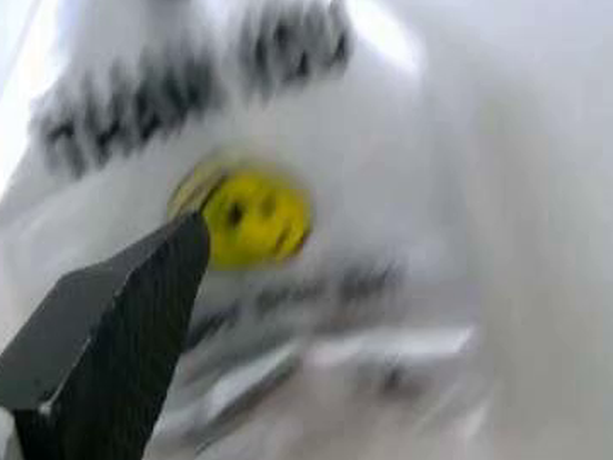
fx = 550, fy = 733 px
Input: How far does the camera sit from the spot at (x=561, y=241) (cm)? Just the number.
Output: 43
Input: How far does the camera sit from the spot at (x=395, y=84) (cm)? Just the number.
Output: 36
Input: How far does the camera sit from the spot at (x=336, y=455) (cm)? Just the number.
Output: 54
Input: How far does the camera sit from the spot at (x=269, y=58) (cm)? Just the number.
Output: 39
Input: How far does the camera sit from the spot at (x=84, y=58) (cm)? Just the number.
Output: 40
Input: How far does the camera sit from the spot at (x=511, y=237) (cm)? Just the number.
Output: 43
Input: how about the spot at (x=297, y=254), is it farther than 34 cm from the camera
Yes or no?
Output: yes
